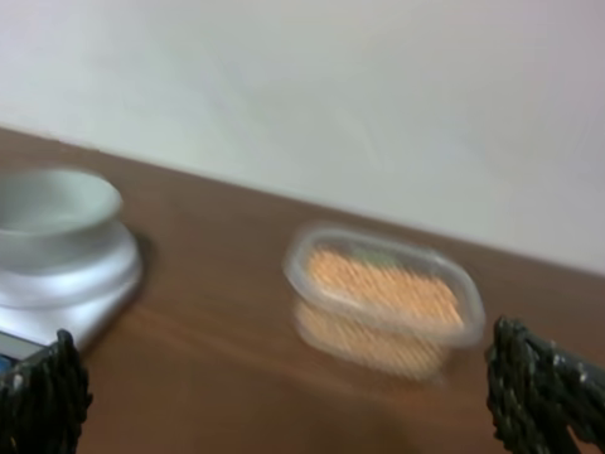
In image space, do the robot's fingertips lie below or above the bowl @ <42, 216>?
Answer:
In the image, the robot's fingertips are below the bowl @ <42, 216>.
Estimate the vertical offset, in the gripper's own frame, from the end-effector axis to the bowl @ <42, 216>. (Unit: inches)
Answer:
It's 3.2 in down.
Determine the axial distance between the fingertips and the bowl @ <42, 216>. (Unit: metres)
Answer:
That'd be 0.282 m.
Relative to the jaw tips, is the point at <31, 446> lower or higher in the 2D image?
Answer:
The point at <31, 446> is lower in the 2D image.
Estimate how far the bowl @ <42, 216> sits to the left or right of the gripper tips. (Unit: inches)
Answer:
About 8.9 in to the left.
